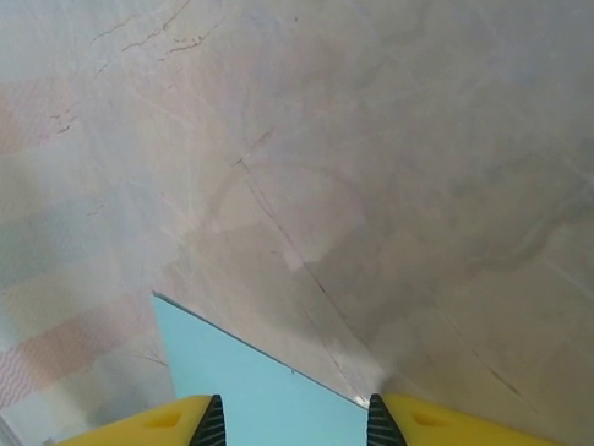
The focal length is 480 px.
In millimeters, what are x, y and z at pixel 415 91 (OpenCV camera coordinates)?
(16, -18, 65)

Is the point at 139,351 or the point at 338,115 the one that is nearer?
the point at 338,115

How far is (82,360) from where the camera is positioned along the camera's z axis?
22.3 cm

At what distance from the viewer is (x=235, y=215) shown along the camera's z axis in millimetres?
102

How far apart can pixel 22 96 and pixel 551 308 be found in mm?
166

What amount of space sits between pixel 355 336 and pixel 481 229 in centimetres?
3.4

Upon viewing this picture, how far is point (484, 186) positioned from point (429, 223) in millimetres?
10

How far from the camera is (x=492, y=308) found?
68 mm

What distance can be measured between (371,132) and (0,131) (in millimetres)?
173

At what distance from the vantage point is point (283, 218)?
92mm

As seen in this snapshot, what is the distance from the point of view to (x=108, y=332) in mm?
183

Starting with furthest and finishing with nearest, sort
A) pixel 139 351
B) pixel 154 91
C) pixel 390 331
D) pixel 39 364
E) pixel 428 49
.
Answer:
pixel 39 364
pixel 139 351
pixel 154 91
pixel 390 331
pixel 428 49

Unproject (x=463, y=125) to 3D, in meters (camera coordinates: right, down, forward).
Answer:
(0.021, -0.012, 0.062)

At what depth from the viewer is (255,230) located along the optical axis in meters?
0.099

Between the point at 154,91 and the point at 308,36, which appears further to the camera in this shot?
the point at 154,91

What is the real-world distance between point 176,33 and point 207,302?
0.064 metres

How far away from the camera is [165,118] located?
4.19 inches

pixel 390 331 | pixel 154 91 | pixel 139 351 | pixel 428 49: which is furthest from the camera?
pixel 139 351

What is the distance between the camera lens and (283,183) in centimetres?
8.8

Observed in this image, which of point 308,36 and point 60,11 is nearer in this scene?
point 308,36

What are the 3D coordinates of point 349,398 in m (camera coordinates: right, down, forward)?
(0.011, 0.036, 0.097)

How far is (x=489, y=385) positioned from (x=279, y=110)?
0.055 meters

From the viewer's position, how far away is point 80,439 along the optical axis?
0.069m
